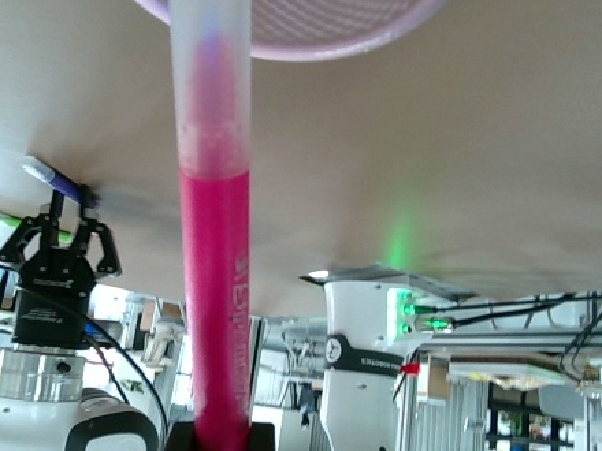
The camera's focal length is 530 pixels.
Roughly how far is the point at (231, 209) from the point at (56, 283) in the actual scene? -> Taking depth into account, the point at (231, 209) and the point at (56, 283) are 44.8 centimetres apart.
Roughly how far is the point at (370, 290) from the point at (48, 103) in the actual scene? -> Taking depth into account, the point at (370, 290) and the point at (48, 103) are 44.7 centimetres apart.
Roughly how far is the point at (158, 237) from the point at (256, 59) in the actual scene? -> Taking depth into account, the point at (158, 237) and the point at (256, 59) are 43.2 centimetres apart.
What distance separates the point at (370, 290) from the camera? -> The camera is separated from the point at (370, 290) by 68.8 centimetres.
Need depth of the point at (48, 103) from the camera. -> By my estimate, the point at (48, 103) is 37.9 centimetres from the camera.
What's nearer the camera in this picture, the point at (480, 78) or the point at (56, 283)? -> In the depth comparison of the point at (480, 78) and the point at (56, 283), the closer one is the point at (480, 78).
